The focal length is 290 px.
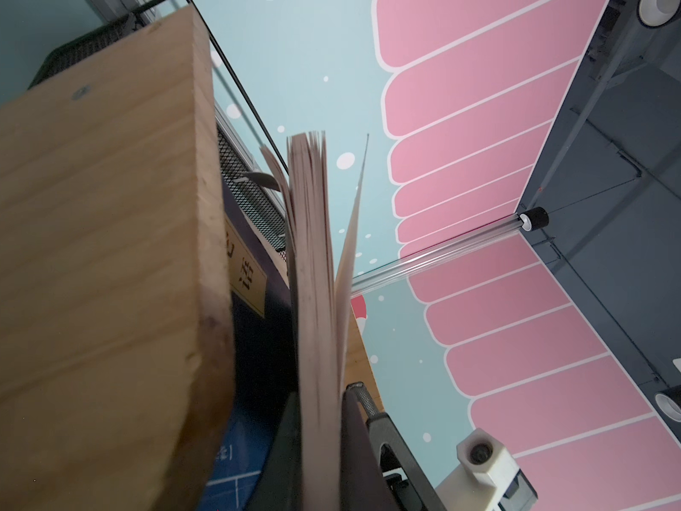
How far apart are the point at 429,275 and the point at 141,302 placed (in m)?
0.774

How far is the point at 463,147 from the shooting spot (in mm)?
522

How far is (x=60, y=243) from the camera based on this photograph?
0.241 ft

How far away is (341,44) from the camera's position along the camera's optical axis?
316 mm

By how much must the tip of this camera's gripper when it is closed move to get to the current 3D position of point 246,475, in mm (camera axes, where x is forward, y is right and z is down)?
(25, -32, 38)

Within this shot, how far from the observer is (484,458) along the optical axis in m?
0.233

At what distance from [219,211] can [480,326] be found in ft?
2.423

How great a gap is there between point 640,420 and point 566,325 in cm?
17.9

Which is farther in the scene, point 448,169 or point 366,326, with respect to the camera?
point 366,326

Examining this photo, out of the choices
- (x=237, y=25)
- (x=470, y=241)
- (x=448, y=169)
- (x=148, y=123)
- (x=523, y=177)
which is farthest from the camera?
(x=470, y=241)

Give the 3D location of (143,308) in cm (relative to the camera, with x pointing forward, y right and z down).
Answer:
(5.9, -4.3, 1.1)

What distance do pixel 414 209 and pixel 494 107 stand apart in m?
0.221

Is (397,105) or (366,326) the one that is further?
(366,326)

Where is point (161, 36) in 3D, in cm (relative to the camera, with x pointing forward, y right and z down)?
(12.5, -8.4, -9.6)

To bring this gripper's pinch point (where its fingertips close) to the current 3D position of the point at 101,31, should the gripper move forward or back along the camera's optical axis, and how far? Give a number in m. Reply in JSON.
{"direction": "forward", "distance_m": 0.105}

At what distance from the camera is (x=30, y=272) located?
0.071m

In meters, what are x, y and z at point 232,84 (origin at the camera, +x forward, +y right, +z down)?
(0.305, -0.121, -0.179)

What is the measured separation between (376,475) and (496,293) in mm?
758

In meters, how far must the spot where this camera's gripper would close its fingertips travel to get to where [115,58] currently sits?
0.171

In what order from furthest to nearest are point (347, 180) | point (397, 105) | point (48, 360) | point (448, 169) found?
point (448, 169) → point (347, 180) → point (397, 105) → point (48, 360)

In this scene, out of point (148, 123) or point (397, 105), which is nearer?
point (148, 123)

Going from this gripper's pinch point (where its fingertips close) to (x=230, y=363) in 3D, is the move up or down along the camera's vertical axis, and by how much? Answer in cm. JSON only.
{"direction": "up", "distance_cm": 2.6}

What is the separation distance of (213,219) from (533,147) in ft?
2.236

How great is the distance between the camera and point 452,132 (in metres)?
0.485

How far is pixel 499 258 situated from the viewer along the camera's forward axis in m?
0.759

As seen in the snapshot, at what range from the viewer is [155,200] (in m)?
0.073

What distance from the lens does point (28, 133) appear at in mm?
111
